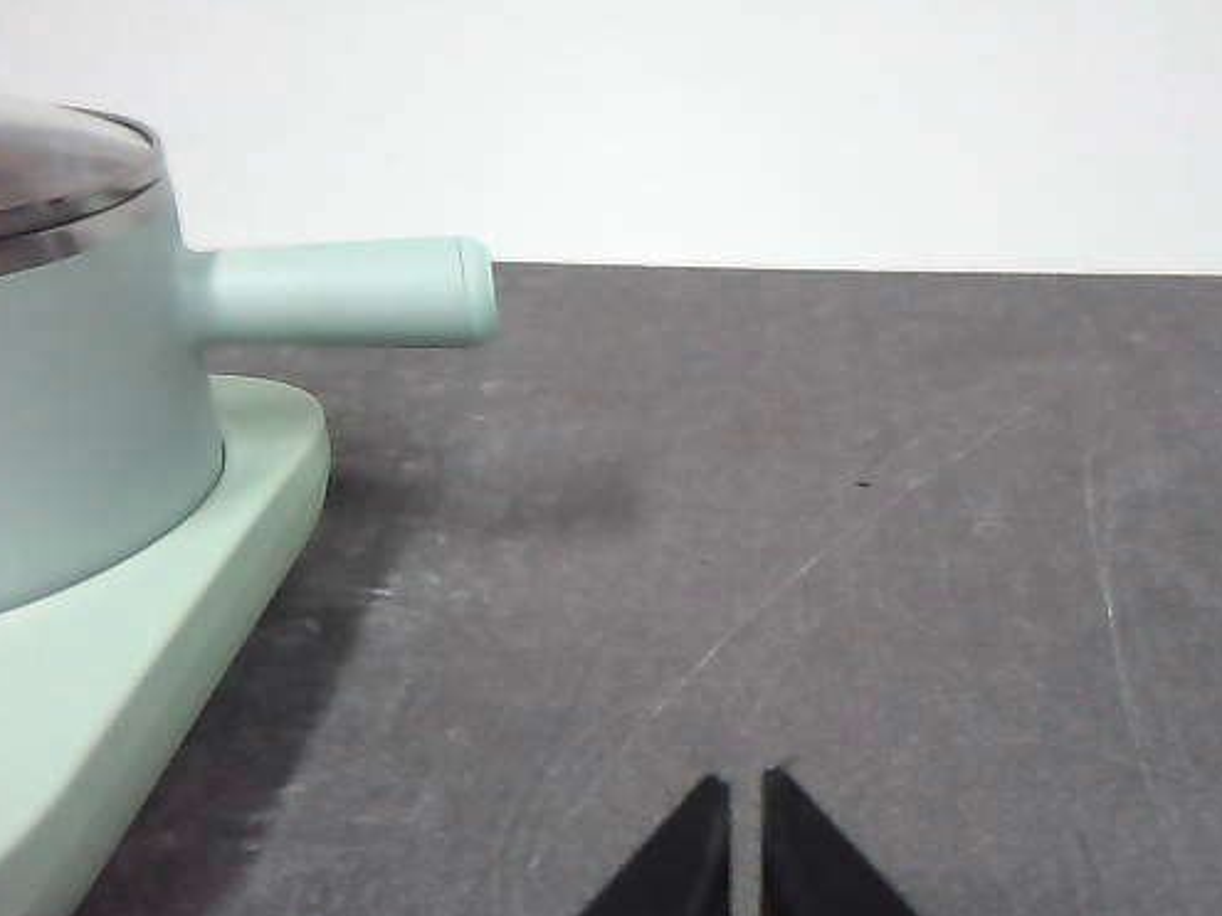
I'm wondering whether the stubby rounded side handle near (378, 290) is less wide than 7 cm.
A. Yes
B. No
A
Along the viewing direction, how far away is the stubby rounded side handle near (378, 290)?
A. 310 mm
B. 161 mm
A
